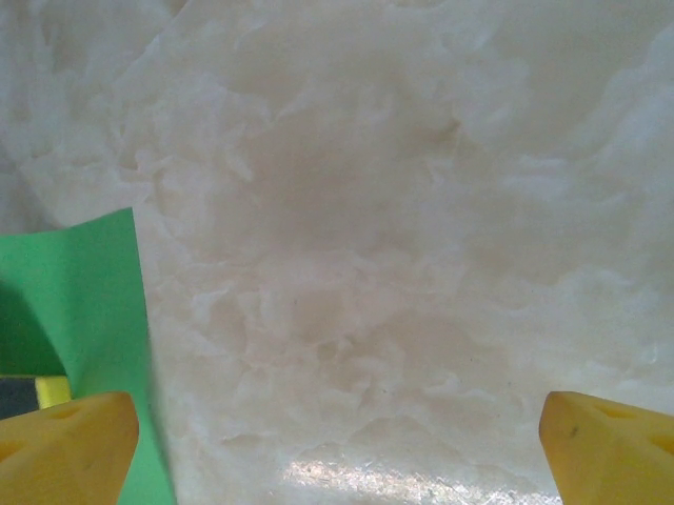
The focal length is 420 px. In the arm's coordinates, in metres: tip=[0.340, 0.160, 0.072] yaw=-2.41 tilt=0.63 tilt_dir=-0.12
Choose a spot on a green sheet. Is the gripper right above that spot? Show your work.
Green sheet: at (74, 316)
Where the gripper would land: (413, 355)
Error right in the image ≈ -0.188 m
Error up in the image ≈ 0.003 m
Image right, in the arm's axes = (cos(yaw), sin(yaw)) = (cos(-2.41), sin(-2.41)) = (-0.744, -0.668)
Image up, in the arm's axes = (-sin(yaw), cos(yaw)) = (0.668, -0.744)
Move = error right × image right + error up × image up = -0.188 × (-0.744, -0.668) + 0.003 × (0.668, -0.744) = (0.142, 0.123) m
Goal = tip + move = (0.340, 0.160) + (0.142, 0.123) = (0.482, 0.283) m
Length of the move = √(0.142² + 0.123²) = 0.188 m
Lined up (within 0.02 m)? 0.188 ≥ 0.02, so no
